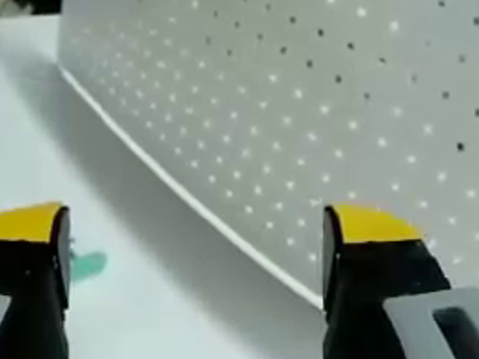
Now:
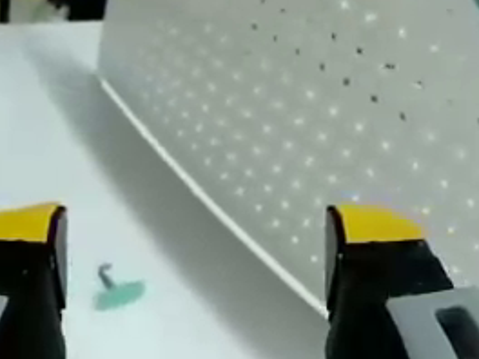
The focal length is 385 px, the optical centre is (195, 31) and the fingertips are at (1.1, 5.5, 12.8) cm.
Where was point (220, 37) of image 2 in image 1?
[182, 25]
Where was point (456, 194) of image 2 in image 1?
[424, 169]
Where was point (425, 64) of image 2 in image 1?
[387, 42]
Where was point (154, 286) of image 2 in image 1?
[115, 257]
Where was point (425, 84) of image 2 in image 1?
[388, 62]
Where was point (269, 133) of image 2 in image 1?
[236, 119]
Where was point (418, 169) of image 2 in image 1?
[385, 146]
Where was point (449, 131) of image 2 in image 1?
[414, 107]
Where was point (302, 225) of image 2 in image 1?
[275, 209]
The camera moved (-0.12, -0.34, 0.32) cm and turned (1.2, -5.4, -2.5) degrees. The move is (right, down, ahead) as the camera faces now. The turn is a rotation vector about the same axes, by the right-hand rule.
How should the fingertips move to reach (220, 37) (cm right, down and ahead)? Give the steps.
In image 1: (182, 25)
Lens distortion: small
Corrected for the turn = (182, 25) rotated by (-1.2, 5.4, 2.5) degrees = (218, 33)
Parallax in y = 33 − 37 = -4 px, too small to triangulate
Depth by eye ≈ 37.0 cm
Right of the camera = (x − centre x) × depth ÷ focal length = (220 − 195) × 37.0 ÷ 385 = 2.4 cm
Down from the camera = (y − centre y) × depth ÷ focal length = (37 − 31) × 37.0 ÷ 385 = 0.6 cm
From the fingertips = (right, down, depth) − fingertips = (2.4, 0.6, 37.0) − (1.1, 5.5, 12.8) = (1.3, -4.9, 24.2) cm
Between the fingers? no
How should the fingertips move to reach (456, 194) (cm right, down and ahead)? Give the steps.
In image 1: (424, 169)
Lens distortion: too large to triangulate
Depth by eye ≈ 19.6 cm
Right of the camera ≈ 17.4 cm
Down from the camera ≈ 10.9 cm
From the fingertips = (right, down, depth) − fingertips = (17.4, 10.9, 19.6) − (1.1, 5.5, 12.8) = (16.3, 5.4, 6.8) cm
Between the fingers? no
